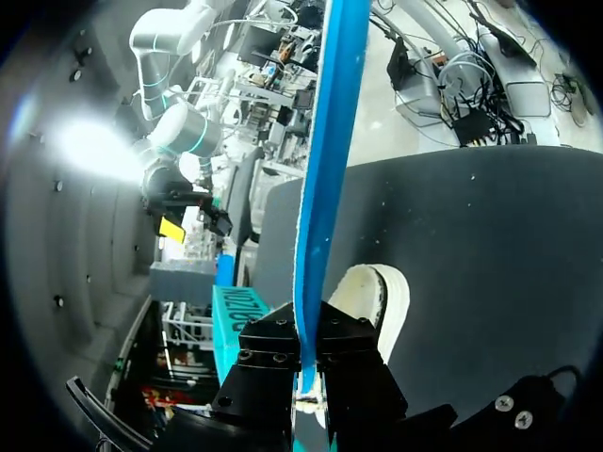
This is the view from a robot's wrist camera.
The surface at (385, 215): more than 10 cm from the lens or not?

yes

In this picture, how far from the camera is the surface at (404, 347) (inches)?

7.1 in

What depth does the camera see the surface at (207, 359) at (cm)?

323.3 cm

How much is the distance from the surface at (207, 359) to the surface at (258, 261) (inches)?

162.6 in

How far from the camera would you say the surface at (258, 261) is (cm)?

72.0 cm

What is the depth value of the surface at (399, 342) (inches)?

7.4 in

